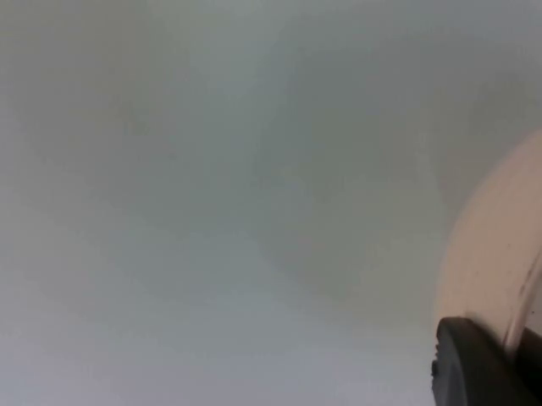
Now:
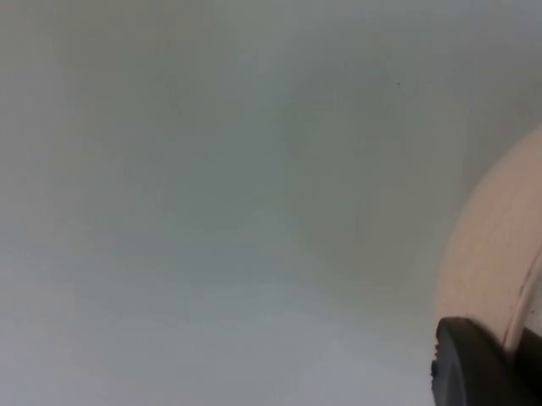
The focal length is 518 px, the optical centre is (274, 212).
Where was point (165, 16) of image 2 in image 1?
[49, 26]
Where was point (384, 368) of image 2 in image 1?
[358, 343]
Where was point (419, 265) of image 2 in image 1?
[373, 232]
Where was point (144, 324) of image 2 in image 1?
[101, 351]
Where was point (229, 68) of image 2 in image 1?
[130, 67]
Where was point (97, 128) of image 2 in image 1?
[4, 159]
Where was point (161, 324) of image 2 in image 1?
[118, 347]
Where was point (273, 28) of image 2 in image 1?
[168, 15]
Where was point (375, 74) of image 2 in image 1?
[287, 43]
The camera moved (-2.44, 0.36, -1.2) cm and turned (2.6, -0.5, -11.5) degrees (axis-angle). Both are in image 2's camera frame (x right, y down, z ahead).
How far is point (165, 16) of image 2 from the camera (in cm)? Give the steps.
Same point in image 1: (49, 26)
Lens distortion: small
Corrected for the turn = (49, 26) rotated by (-2.6, 0.5, 11.5) degrees = (96, 13)
Disparity in x = 96 - 165 = -69 px
Pixels from centre = 96 - 274 = -178 px
Depth = (focal length * move right - pixels from centre * move ahead) / disparity = (518 * (-2.44) - (-178) * (-1.2)) / (-69) = (-1263.92 - 213.6) / (-69) = -1477.52 / (-69) = 21.4 cm
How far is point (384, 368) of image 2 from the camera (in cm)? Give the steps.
Same point in image 1: (358, 343)
Lens distortion: small
Corrected for the turn = (358, 343) rotated by (-2.6, 0.5, 11.5) degrees = (333, 383)
Disparity in x = 333 - 384 = -51 px
Pixels from centre = 333 - 274 = 59 px
Depth = (focal length * move right - pixels from centre * move ahead) / disparity = (518 * (-2.44) - 59 * (-1.2)) / (-51) = (-1263.92 - (-70.8)) / (-51) = -1193.12 / (-51) = 23.4 cm
